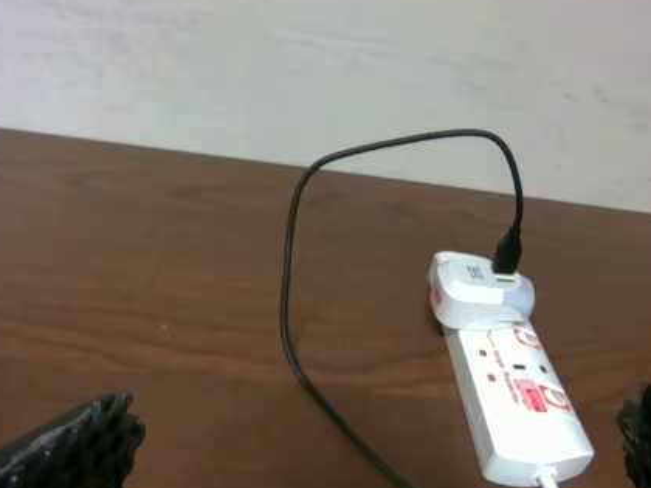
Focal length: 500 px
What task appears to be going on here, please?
Plugging in or unplugging a charging cable
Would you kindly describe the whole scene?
A white power strip with red markings rests on a brown wood-grain surface in front of a pale wall. A white adapter is fitted at its far end, and a black cable rises from the adapter and loops across the surface. Dark, textured gripper fingers show at the lower left and right edges.
depth of the point at 354,453
(in m) Roughly is fine. Leave out the unit.
0.28
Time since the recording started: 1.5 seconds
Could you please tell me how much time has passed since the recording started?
1.5 seconds
What's the front-to-back distance from the thin black charger at 285,281 to the point at 191,106, relative to the camera in m? Roughly is fine. Leave out the unit.
0.19
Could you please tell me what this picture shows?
A black cable is plugged into a white adapter on a white power strip, which lies on a brown wooden surface.
